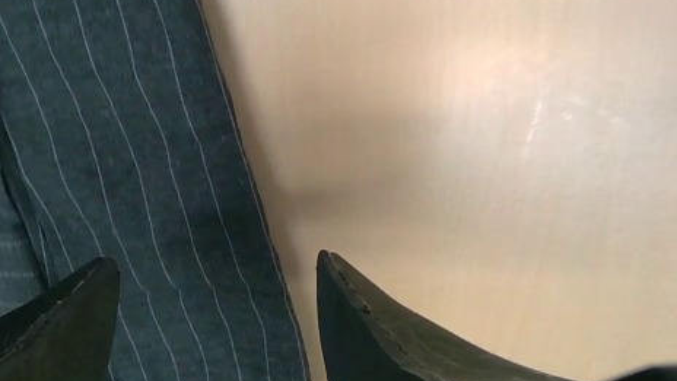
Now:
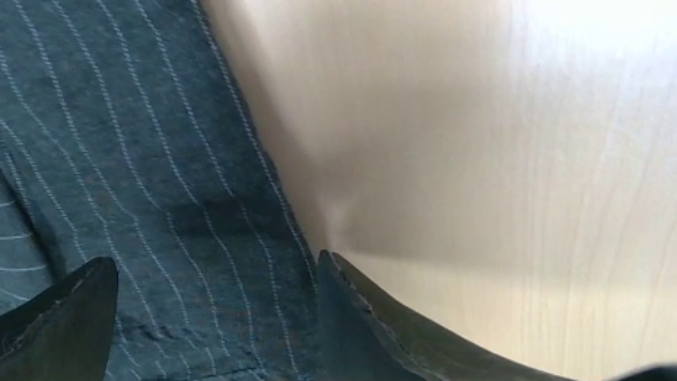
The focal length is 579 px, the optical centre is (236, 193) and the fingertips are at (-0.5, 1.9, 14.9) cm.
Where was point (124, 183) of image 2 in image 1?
[147, 263]
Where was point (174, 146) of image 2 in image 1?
[194, 224]
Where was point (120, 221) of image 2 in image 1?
[134, 295]
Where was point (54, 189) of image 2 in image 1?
[76, 262]
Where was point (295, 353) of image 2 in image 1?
out of view
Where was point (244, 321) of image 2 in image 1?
out of view
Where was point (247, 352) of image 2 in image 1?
out of view
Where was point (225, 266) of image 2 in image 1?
[224, 340]
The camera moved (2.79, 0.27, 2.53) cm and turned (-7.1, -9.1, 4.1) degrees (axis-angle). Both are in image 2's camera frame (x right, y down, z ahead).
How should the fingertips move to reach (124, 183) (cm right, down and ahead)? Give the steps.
In image 1: (147, 263)
Lens distortion: small
Corrected for the turn = (147, 263) rotated by (7.1, 9.1, -4.1) degrees = (243, 193)
Disparity in x = 243 - 124 = 119 px
Pixels from centre = 243 - 236 = 7 px
Depth = (focal length * move right - pixels from centre * move ahead) / disparity = (579 * 2.79 - 7 * 2.53) / 119 = (1615.41 - 17.71) / 119 = 1597.7 / 119 = 13.4 cm
Right of the camera = (x - centre x) * depth / focal length = (124 - 236) * 13.4 / 579 = -2.6 cm
Down from the camera = (y - centre y) * depth / focal length = (183 - 193) * 13.4 / 579 = -0.2 cm
Offset = (right, down, depth) - fingertips = (-2.6, -0.2, 13.4) - (-0.5, 1.9, 14.9) = (-2.1, -2.1, -1.5) cm
Would closing now pinch that exact spot? no
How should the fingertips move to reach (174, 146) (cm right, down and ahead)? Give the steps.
In image 1: (194, 224)
Lens distortion: small
Corrected for the turn = (194, 224) rotated by (7.1, 9.1, -4.1) degrees = (286, 152)
Disparity in x = 286 - 174 = 112 px
Pixels from centre = 286 - 236 = 50 px
Depth = (focal length * move right - pixels from centre * move ahead) / disparity = (579 * 2.79 - 50 * 2.53) / 112 = (1615.41 - 126.5) / 112 = 1488.91 / 112 = 13.3 cm
Right of the camera = (x - centre x) * depth / focal length = (174 - 236) * 13.3 / 579 = -1.4 cm
Down from the camera = (y - centre y) * depth / focal length = (146 - 193) * 13.3 / 579 = -1.1 cm
Offset = (right, down, depth) - fingertips = (-1.4, -1.1, 13.3) - (-0.5, 1.9, 14.9) = (-0.9, -3.0, -1.6) cm
Would closing now pinch that exact spot? no
